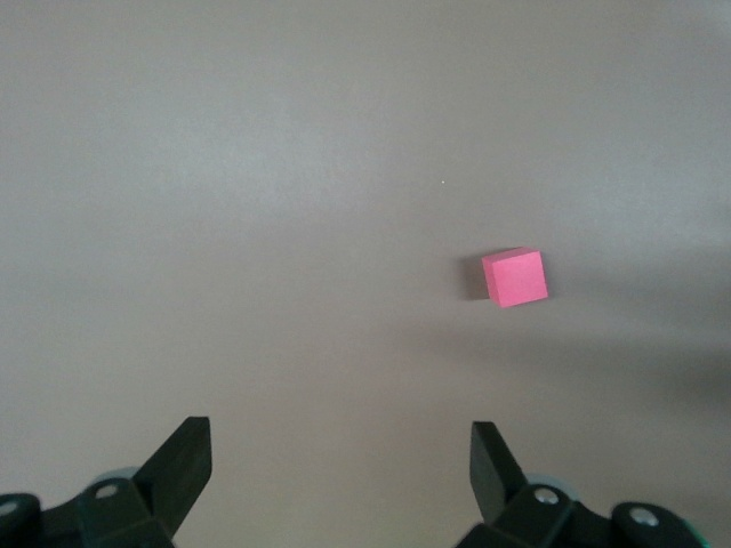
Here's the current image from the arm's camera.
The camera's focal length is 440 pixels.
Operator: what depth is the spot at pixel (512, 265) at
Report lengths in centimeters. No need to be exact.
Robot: About 54 centimeters
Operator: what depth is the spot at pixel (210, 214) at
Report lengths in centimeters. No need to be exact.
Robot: About 61 centimeters
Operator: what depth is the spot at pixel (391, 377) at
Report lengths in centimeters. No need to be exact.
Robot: About 63 centimeters
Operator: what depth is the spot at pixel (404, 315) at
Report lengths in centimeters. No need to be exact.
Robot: About 62 centimeters
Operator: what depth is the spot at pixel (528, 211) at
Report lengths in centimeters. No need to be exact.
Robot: About 59 centimeters
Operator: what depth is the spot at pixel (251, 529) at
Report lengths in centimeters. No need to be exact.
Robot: About 68 centimeters
